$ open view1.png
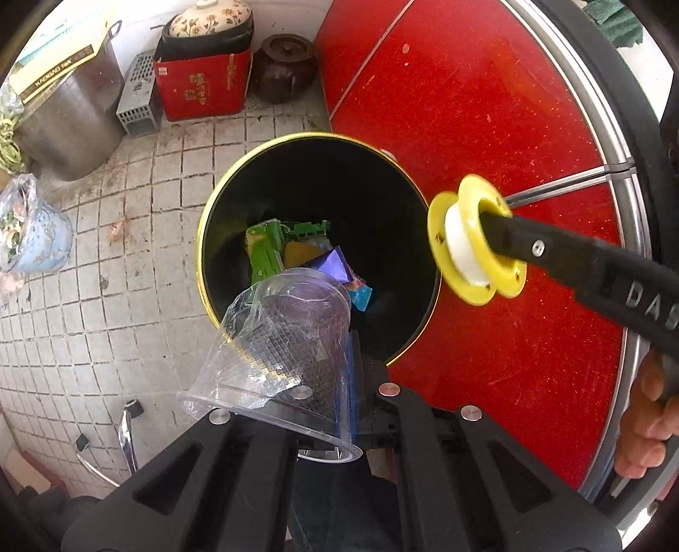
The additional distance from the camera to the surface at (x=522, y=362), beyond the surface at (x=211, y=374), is 19.5 cm.
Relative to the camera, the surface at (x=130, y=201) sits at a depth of 58.0 cm.
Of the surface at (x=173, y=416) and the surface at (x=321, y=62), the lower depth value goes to the surface at (x=173, y=416).
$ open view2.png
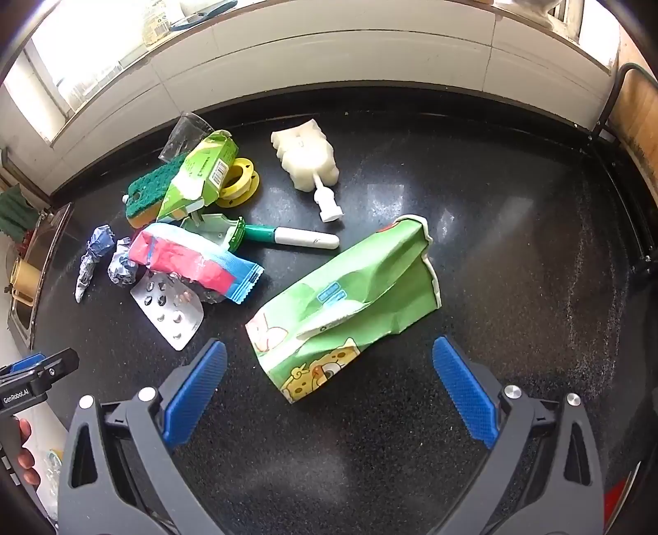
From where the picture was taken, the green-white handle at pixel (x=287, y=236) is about 26.0 cm away.
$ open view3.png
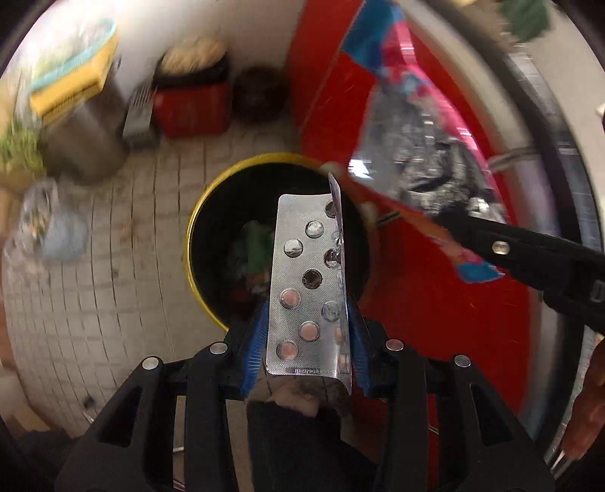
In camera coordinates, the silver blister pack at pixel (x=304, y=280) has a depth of 13.1 cm.
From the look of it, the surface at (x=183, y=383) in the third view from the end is 61.3 cm from the camera.
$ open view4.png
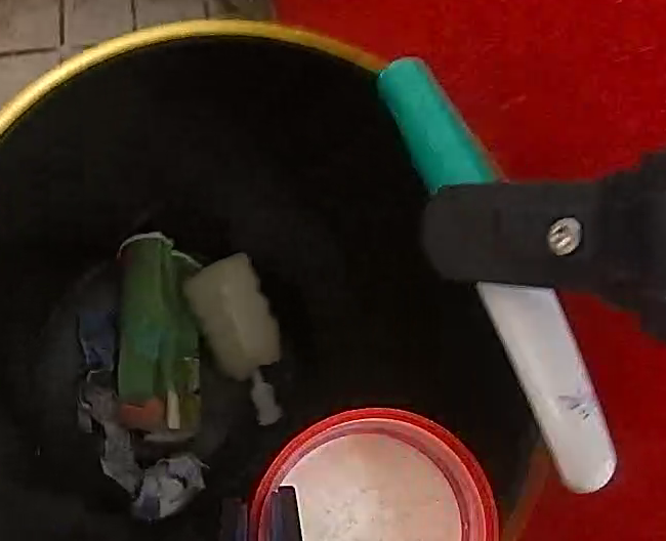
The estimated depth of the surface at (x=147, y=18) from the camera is 79.1 cm.
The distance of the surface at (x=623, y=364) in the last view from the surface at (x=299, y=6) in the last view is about 54.5 cm.
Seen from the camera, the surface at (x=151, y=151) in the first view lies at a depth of 59.2 cm.
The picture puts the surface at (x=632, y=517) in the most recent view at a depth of 33.1 cm.
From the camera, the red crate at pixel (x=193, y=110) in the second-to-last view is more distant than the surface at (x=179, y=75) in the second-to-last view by 13.5 cm.
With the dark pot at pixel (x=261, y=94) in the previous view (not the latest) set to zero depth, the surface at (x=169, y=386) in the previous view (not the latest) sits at -65.6 cm.
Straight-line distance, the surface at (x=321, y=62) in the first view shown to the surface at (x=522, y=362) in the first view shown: 101.4 cm.
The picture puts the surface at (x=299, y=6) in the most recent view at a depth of 69.7 cm.
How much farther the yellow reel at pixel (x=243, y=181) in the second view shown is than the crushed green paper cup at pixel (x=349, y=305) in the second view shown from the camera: 12.2 cm.
